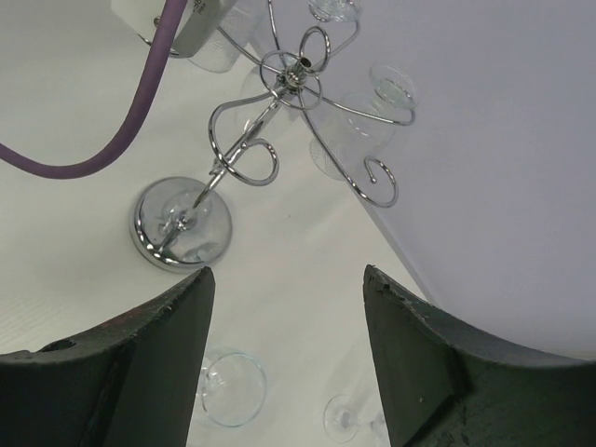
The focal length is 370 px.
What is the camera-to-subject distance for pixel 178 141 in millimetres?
583

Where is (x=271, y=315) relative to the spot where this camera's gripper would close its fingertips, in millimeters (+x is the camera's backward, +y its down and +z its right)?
(-426, 119, -38)

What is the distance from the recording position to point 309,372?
0.578 metres

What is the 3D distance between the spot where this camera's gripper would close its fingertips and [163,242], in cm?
40.8

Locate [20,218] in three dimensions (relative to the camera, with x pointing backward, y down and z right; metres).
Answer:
(-0.445, -0.010, -0.342)

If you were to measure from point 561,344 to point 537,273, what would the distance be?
0.502 ft

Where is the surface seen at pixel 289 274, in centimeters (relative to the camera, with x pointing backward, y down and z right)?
(-61.2, 8.0, -1.5)

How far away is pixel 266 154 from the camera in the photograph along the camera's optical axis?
66.4 cm

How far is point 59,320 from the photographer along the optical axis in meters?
0.434

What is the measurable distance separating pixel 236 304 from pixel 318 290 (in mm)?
154

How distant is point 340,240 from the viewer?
27.18 inches

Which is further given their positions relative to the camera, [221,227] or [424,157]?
[424,157]

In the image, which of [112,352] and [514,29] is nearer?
[112,352]

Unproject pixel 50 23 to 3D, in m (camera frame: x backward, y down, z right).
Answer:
(-0.535, -0.301, -0.366)

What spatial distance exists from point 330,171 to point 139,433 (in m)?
0.675

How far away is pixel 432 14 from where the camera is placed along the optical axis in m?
0.518

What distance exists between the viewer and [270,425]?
0.523 metres

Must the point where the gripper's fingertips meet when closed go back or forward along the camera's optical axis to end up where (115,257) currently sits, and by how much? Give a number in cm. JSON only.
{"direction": "forward", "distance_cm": 33.7}

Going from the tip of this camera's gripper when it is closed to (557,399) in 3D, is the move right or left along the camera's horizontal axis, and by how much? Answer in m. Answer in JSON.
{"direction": "right", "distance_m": 0.036}

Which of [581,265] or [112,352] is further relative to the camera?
[581,265]

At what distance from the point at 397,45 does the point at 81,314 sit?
594mm

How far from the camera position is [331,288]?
2.126 ft

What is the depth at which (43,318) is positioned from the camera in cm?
42.7

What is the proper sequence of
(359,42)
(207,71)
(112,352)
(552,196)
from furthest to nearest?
(207,71)
(359,42)
(552,196)
(112,352)

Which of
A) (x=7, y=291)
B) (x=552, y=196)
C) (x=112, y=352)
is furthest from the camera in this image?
(x=552, y=196)

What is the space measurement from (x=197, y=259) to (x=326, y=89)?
40.6cm

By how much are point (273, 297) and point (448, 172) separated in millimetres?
364
